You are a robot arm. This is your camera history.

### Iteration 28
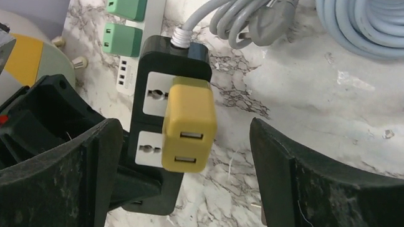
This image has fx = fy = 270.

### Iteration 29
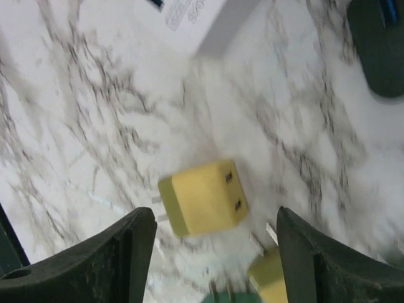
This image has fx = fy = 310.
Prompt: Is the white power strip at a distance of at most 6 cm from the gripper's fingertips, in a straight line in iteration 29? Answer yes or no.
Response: No

